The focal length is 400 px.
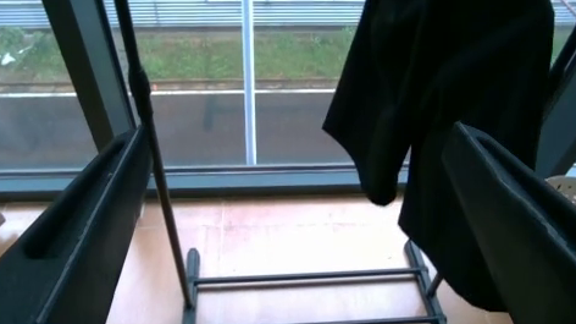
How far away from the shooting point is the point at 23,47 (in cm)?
107.9

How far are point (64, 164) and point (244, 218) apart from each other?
700 mm

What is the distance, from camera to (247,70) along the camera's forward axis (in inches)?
48.16

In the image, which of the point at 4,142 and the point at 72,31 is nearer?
the point at 72,31

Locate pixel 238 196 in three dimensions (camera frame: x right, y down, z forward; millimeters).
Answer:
(-195, 133, 1559)

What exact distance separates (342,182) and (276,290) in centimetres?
49.6

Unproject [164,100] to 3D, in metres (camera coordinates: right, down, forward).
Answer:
(-0.406, -0.201, 1.282)

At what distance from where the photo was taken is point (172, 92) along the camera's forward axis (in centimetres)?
126.2

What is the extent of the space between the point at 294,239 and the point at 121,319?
617mm

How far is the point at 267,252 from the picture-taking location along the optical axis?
1380mm

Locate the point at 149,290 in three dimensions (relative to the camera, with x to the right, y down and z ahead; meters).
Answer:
(-0.446, 0.413, 1.265)

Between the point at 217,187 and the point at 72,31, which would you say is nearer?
the point at 72,31

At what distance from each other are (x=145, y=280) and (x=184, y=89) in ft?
2.088

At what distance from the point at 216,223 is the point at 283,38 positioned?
71.0 cm

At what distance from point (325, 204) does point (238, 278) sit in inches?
17.96

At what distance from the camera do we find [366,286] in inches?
51.44

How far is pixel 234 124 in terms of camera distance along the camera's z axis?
1.385 meters

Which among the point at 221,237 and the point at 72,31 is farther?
the point at 221,237

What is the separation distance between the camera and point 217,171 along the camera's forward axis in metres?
1.550

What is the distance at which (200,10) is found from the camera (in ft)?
3.482

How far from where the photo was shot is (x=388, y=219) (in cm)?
151.1
